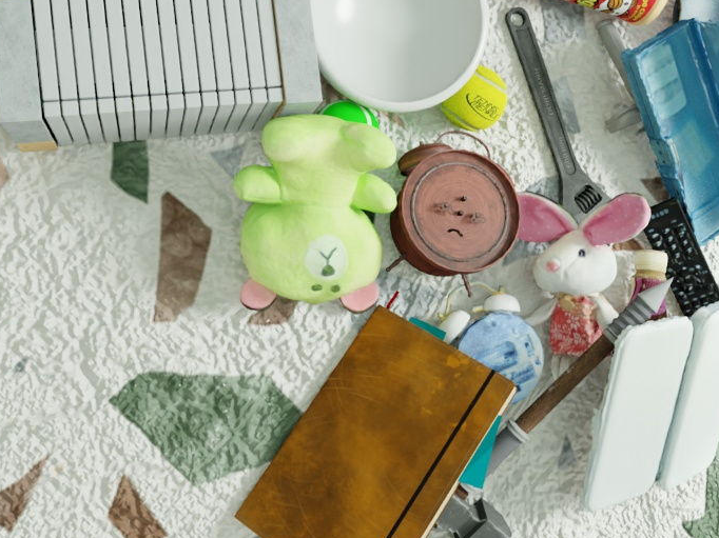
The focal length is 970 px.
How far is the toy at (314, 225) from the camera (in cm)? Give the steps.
Edges: (314, 113), (314, 303)
Actual size parallel to the image plane ≈ 17.0 cm
Size in pixels = 303 - 113 = 190 px
Distance = focal length * actual size / size in pixels = 970 * 17.0 / 190 = 86.8 cm
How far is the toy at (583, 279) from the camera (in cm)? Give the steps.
Edges: (561, 207), (562, 366)
Actual size parallel to the image plane ≈ 15.7 cm
Size in pixels = sqrt((562 - 561)^2 + (366 - 207)^2) = 159 px
Distance = focal length * actual size / size in pixels = 970 * 15.7 / 159 = 95.8 cm
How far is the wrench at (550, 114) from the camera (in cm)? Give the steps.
Edges: (505, 15), (589, 211)
Actual size parallel to the image plane ≈ 22.3 cm
Size in pixels = sqrt((589 - 505)^2 + (211 - 15)^2) = 213 px
Distance = focal length * actual size / size in pixels = 970 * 22.3 / 213 = 101.6 cm
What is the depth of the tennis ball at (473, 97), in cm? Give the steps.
Edges: (501, 78), (455, 125)
Actual size parallel to the image plane ≈ 6.5 cm
Size in pixels = sqrt((501 - 455)^2 + (125 - 78)^2) = 66 px
Distance = focal length * actual size / size in pixels = 970 * 6.5 / 66 = 95.5 cm
